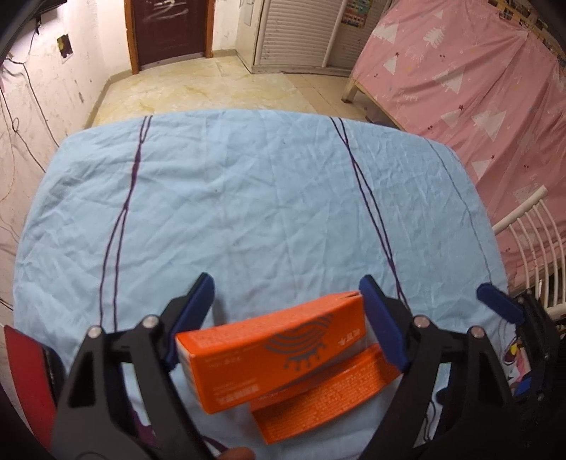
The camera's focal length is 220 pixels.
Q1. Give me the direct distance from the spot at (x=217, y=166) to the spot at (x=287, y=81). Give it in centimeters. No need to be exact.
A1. Around 196 centimeters.

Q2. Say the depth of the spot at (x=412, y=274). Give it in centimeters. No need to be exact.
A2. 16 centimeters.

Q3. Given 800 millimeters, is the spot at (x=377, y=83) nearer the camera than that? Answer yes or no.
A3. No

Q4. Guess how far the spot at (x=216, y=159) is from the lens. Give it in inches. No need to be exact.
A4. The depth is 7 inches.

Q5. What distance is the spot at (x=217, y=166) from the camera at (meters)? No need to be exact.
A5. 0.16 meters or so.

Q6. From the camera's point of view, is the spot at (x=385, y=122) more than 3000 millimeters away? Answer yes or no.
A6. No

